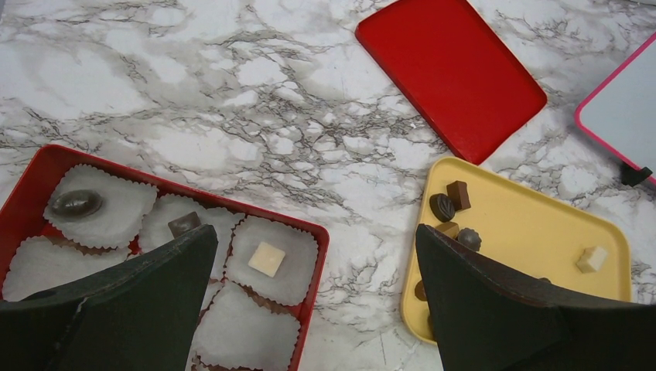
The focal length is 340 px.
Where, right or left, would the red box at x=23, y=224 be in a top-bottom flipped copy of the picture?
=> Left.
To get rid of the dark brown oval chocolate at x=440, y=204 with a single half-width crop, which side should I cut away, right or left?
=> Right.
Would the dark brown oval chocolate at x=440, y=204 appear on the left or right if this photo were shown mirrored?
=> Left.
